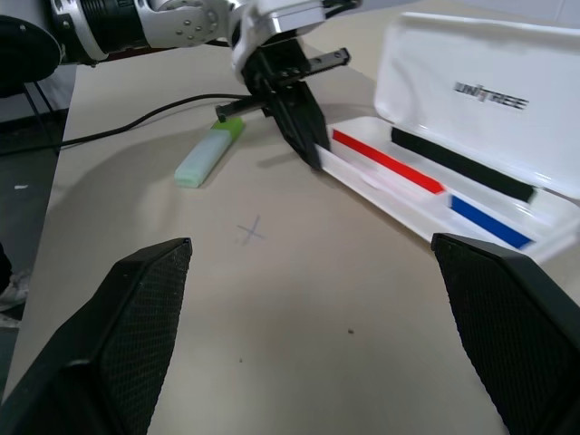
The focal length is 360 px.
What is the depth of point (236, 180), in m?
0.295
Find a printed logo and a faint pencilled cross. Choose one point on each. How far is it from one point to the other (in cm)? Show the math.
Printed logo: at (478, 91), depth ~ 25.7 cm
Faint pencilled cross: at (250, 231), depth ~ 24.5 cm
Offset across the image ~ 19.2 cm
Depth offset = 25.7 - 24.5 = 1.2 cm
Total distance = sqrt(offset across the image**2 + depth offset**2) = sqrt(19.2**2 + 1.2**2) = 19.2 cm
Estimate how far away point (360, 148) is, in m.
0.306
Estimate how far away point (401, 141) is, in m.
0.310
